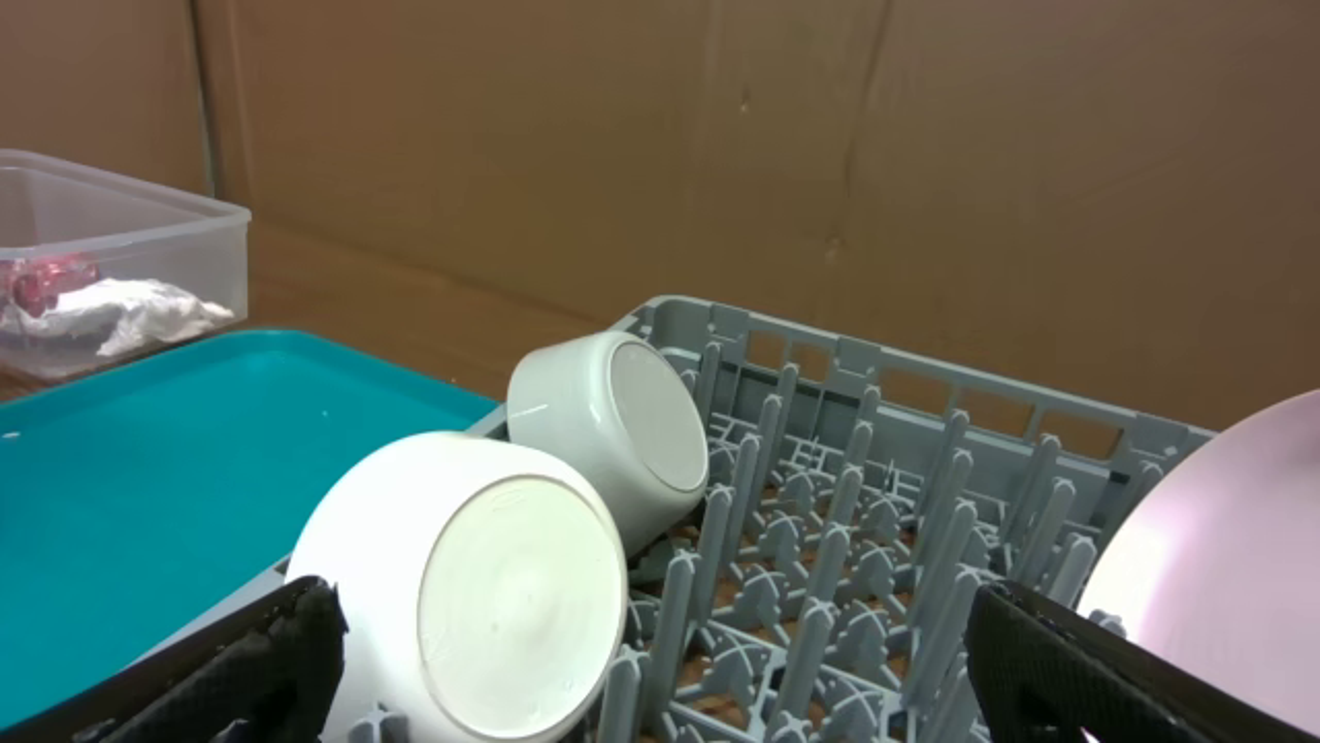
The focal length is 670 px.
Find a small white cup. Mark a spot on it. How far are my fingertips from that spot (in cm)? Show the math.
Where the fingertips would meet: at (652, 614), depth ≈ 9.5 cm
Small white cup: at (603, 409), depth ≈ 29.8 cm
Ahead = object depth − fingertip depth = 29.8 − 9.5 = 20.3 cm
Right of the fingertips ≈ -2.2 cm
Down from the fingertips ≈ -1.6 cm
Straight-line distance = √(ahead² + right² + down²) = √(20.3² + (-2.2)² + (-1.6)²) = 20.5 cm
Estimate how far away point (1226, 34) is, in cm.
43.6
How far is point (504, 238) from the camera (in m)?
0.74
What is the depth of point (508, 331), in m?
0.66
